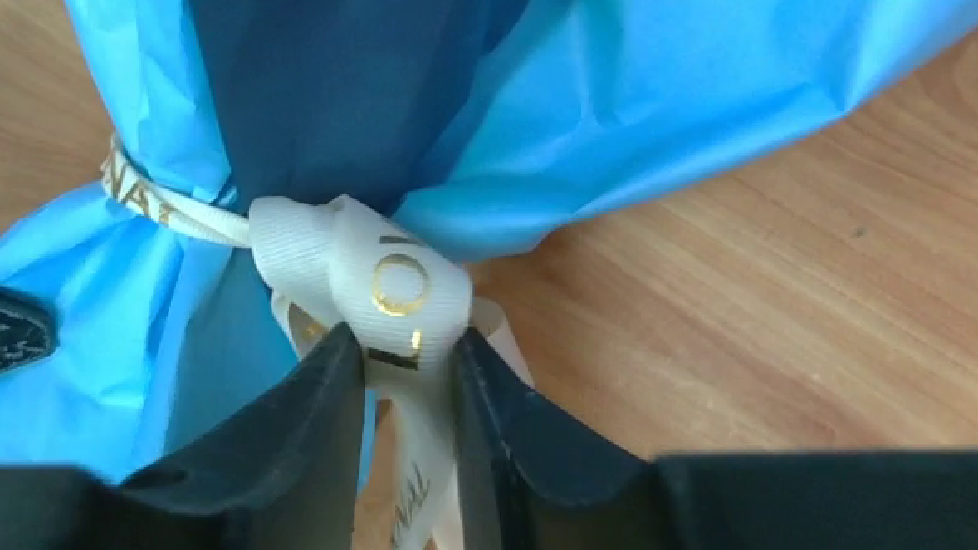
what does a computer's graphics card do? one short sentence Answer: it renders the images and video that get shown on the screen.
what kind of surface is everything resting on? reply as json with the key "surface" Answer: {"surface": "wood-grain"}
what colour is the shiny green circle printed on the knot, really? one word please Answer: gold
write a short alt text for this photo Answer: a gripper holds a pale ribbon with gold markings, tied around crinkled blue material.
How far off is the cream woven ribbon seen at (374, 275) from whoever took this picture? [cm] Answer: 12.9 cm.
